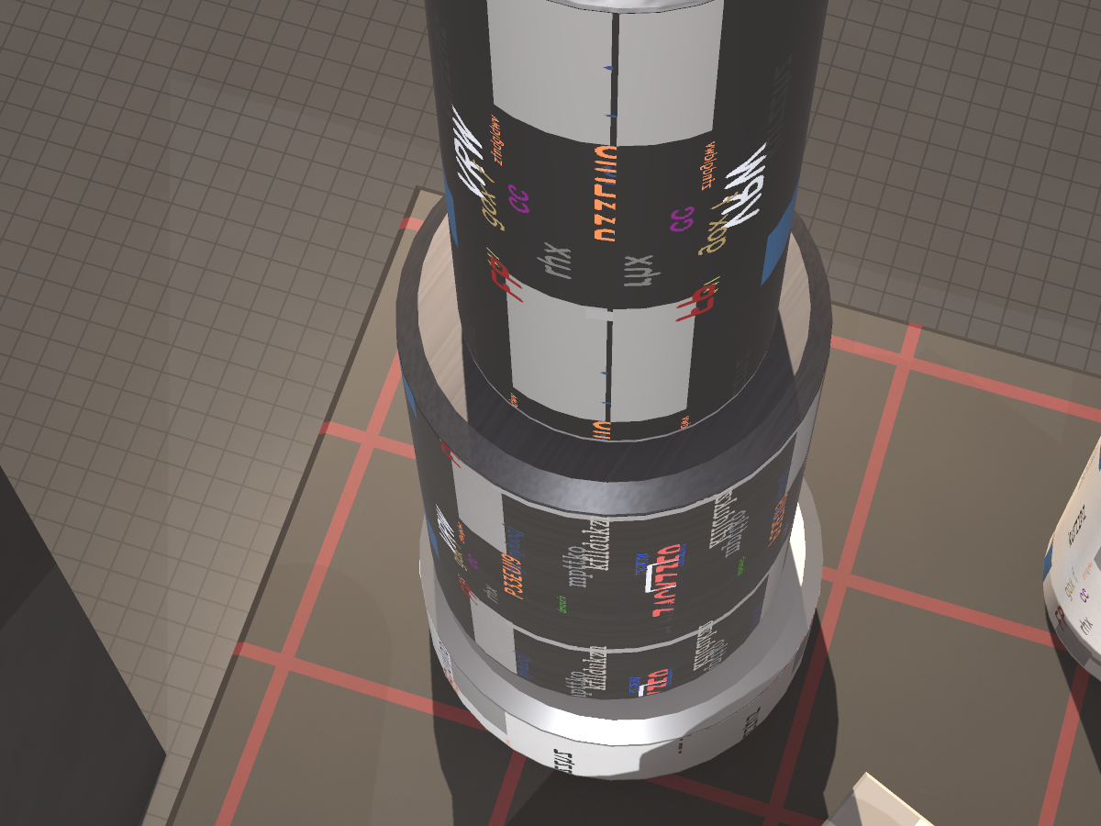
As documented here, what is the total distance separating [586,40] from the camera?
0.932 ft

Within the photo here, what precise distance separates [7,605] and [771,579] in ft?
1.867

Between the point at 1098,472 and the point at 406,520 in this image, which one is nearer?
the point at 1098,472

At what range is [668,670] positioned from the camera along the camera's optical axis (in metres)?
0.477

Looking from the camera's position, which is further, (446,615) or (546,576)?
(446,615)

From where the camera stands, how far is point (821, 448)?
55.3cm

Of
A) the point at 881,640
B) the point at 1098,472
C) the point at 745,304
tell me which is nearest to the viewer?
the point at 745,304

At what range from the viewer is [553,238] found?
332 millimetres

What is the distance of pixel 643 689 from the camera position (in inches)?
19.09

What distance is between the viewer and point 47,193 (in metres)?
1.430

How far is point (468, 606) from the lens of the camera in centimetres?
47.5

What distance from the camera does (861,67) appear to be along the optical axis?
4.781ft

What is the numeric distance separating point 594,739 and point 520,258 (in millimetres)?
175

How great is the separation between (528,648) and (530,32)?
0.205 m

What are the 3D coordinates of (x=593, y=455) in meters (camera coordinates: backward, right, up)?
(-0.396, 0.007, -0.007)

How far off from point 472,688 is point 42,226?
973 millimetres

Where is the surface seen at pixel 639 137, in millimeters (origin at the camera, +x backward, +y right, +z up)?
(-304, 11, 34)

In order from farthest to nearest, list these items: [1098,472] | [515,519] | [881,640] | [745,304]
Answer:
[881,640], [1098,472], [515,519], [745,304]

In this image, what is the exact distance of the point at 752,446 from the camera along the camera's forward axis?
39.8 cm

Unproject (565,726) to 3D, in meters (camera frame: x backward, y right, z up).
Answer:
(-0.494, 0.003, -0.064)

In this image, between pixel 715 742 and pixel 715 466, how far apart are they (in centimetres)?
12.8

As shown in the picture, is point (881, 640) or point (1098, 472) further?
point (881, 640)

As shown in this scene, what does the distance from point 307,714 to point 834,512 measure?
0.126 m
